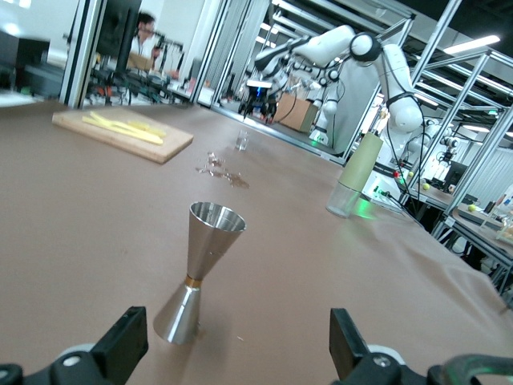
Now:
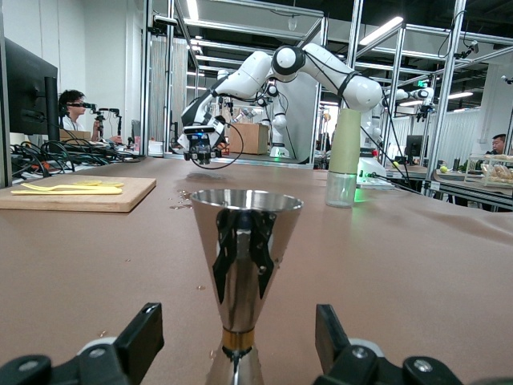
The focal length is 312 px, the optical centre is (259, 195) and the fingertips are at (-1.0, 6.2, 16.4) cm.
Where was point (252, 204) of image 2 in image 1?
[219, 222]
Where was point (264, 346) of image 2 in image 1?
[212, 293]
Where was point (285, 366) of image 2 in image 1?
[220, 309]
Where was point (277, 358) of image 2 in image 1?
[218, 303]
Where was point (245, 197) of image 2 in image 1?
[218, 215]
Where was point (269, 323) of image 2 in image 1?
[223, 281]
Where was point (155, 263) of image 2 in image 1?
[168, 215]
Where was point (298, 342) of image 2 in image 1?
[238, 301]
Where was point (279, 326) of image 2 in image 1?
[229, 287]
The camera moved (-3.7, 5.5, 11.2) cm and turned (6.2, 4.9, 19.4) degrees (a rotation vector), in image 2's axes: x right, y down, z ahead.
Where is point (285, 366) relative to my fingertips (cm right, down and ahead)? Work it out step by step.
In image 1: (220, 309)
Lens distortion: small
With the camera's turn undone = (220, 309) rotated by (-6.2, -4.9, -19.4) degrees = (239, 361)
Shift in x = 239 - 285 = -46 px
Pixels from centre = 239 - 259 = -20 px
Depth = (focal length · move right - pixels from centre · move ahead) / shift = (312 · (-3.7) - (-20) · 11.2) / (-46) = (-1154.4 - (-224)) / (-46) = -930.4 / (-46) = 20.2 cm
Right of the camera = (x - centre x) · depth / focal length = (285 - 259) · 20.2 / 312 = 1.7 cm
Down from the camera = (y - centre y) · depth / focal length = (366 - 195) · 20.2 / 312 = 11.1 cm
From the fingertips = (right, down, depth) - fingertips = (1.7, 11.1, 20.2) - (-1.0, 6.2, 16.4) = (2.7, 4.9, 3.8) cm
If I closed now, would that point be between the fingertips? no
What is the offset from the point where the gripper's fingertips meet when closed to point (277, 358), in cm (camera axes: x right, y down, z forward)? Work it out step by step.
In image 1: (218, 303)
Lens distortion: small
With the camera's turn undone = (218, 303) rotated by (-6.2, -4.9, -19.4) degrees = (235, 356)
Shift in x = 235 - 277 = -42 px
Pixels from centre = 235 - 259 = -24 px
Depth = (focal length · move right - pixels from centre · move ahead) / shift = (312 · (-3.7) - (-24) · 11.2) / (-42) = (-1154.4 - (-268.8)) / (-42) = -885.6 / (-42) = 21.1 cm
Right of the camera = (x - centre x) · depth / focal length = (277 - 259) · 21.1 / 312 = 1.2 cm
Down from the camera = (y - centre y) · depth / focal length = (358 - 195) · 21.1 / 312 = 11.0 cm
From the fingertips = (right, down, depth) - fingertips = (1.2, 11.0, 21.1) - (-1.0, 6.2, 16.4) = (2.2, 4.8, 4.7) cm
If I closed now, would that point be between the fingertips? no
